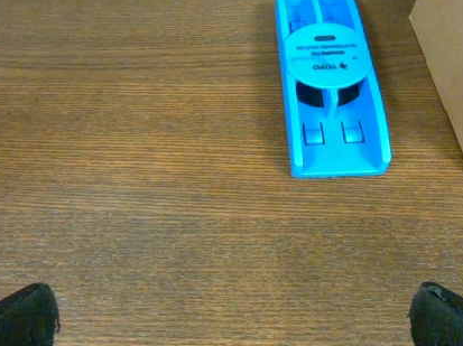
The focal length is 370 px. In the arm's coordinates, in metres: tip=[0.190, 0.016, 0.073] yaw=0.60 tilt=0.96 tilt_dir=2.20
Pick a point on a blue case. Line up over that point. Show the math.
Blue case: at (339, 136)
Where the gripper would land: (245, 332)
Error right in the image ≈ 0.054 m
Error up in the image ≈ 0.102 m
Image right, in the arm's axes = (cos(yaw), sin(yaw)) = (cos(0.60), sin(0.60)) = (0.825, 0.565)
Image up, in the arm's axes = (-sin(yaw), cos(yaw)) = (-0.565, 0.825)
Move = error right * image right + error up * image up = 0.054 * (0.825, 0.565) + 0.102 * (-0.565, 0.825) = (-0.013, 0.115) m
New position = tip + move = (0.190, 0.016) + (-0.013, 0.115) = (0.177, 0.131) m
Distance to move = sqrt((-0.013)^2 + 0.115^2) = 0.116 m
Lined up already (within 0.02 m)? 0.116 >= 0.02, so no
